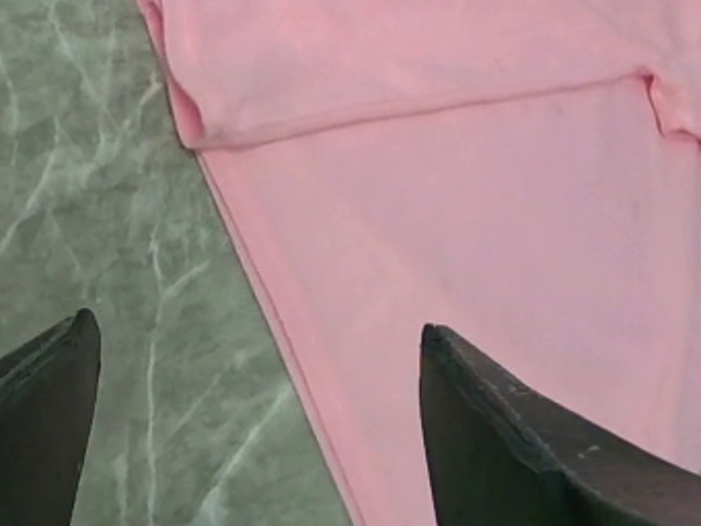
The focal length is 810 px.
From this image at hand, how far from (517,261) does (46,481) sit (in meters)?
0.382

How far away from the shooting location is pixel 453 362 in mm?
126

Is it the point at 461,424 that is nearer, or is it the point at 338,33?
the point at 461,424

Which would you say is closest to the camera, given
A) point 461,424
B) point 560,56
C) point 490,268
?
point 461,424

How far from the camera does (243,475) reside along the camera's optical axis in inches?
13.83

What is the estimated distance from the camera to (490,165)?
0.480 metres

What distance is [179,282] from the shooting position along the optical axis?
0.359 meters

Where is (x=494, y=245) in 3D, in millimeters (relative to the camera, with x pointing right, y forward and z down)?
(81, 466, -10)

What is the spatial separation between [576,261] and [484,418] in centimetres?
41.3

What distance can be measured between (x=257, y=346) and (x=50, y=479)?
25.2 centimetres

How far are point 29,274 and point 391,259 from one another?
0.600 ft

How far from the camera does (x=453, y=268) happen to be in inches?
17.49

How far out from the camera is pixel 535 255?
0.480 m

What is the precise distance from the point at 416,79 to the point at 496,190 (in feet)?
0.261

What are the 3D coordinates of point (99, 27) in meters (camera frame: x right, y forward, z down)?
(-0.119, 0.372, -0.112)

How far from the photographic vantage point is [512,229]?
476mm

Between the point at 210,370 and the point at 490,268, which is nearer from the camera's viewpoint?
the point at 210,370

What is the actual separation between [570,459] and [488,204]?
39.1 cm

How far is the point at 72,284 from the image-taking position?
33.3 centimetres

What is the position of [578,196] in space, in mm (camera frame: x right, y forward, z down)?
(142, 515, -42)

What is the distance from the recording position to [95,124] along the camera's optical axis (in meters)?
0.358

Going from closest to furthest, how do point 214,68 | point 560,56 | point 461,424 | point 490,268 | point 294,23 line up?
point 461,424
point 214,68
point 294,23
point 490,268
point 560,56

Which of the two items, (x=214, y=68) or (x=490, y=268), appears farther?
(x=490, y=268)
